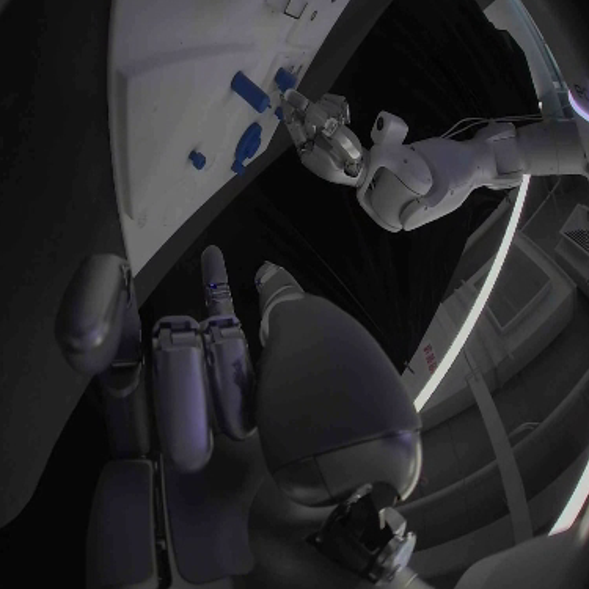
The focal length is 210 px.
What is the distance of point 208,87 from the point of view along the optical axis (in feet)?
0.411

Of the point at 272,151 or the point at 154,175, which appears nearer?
the point at 154,175

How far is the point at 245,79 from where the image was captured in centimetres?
14.7

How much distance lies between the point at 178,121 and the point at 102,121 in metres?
0.056

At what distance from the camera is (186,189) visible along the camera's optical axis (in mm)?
229

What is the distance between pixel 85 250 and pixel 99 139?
8.0cm

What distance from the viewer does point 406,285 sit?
3.527 feet

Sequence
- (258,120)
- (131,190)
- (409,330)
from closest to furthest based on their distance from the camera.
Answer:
(131,190)
(258,120)
(409,330)

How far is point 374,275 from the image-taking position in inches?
40.14

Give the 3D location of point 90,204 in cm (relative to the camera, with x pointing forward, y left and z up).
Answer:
(10.1, 14.4, 5.4)

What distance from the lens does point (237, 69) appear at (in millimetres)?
142

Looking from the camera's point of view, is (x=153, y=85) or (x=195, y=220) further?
(x=195, y=220)

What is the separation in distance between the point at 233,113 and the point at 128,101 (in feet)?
0.464

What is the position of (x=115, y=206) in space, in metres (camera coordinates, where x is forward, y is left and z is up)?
(0.130, 0.147, 0.061)

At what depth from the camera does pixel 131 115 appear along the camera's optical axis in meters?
0.079

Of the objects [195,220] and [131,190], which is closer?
[131,190]

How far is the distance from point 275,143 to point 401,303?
0.953m

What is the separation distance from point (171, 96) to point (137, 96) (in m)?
0.030

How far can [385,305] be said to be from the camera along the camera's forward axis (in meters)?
1.103

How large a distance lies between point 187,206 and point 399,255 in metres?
0.994

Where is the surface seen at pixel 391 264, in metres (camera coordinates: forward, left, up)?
(1.007, -0.489, 0.120)

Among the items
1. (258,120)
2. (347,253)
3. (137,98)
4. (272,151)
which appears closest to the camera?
(137,98)

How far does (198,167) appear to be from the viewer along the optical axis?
171 mm
